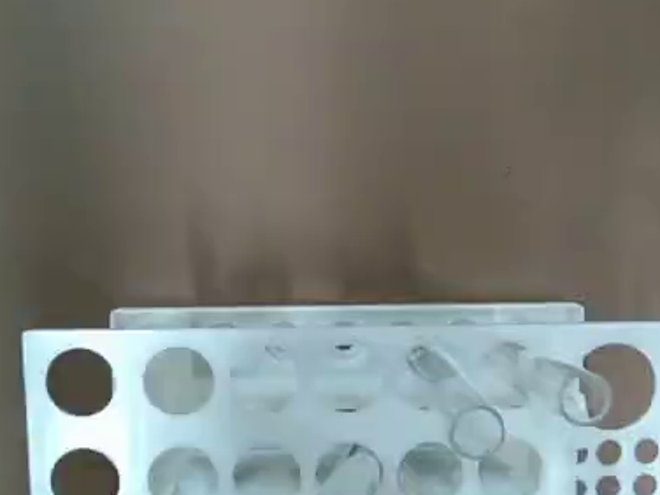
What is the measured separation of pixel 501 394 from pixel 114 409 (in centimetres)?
12.9

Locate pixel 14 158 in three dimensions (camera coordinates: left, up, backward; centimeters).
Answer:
(14.1, 3.9, -32.1)

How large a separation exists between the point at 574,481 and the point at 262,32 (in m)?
0.232

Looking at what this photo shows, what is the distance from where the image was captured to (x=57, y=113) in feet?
1.055

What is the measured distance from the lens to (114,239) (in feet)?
1.052

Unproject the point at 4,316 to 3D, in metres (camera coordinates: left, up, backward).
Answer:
(0.149, -0.032, -0.321)

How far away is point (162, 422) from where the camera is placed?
224 millimetres

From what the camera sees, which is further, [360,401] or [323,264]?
[323,264]

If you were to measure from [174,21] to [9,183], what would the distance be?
0.104 metres

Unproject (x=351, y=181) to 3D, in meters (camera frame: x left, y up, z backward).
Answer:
(-0.011, 0.030, -0.320)

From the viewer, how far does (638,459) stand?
0.742 ft

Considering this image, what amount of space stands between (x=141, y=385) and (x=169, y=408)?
1.2 centimetres

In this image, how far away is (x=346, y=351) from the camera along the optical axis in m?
0.226

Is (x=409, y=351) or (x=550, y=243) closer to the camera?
(x=409, y=351)

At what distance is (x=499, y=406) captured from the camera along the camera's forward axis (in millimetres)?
226

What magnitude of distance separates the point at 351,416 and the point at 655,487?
0.369 feet

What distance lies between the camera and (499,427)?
17.4 cm

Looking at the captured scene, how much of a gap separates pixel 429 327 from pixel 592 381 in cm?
5.8

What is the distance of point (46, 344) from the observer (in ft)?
0.741

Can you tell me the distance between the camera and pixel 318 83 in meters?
0.320

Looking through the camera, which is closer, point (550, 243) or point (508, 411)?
point (508, 411)
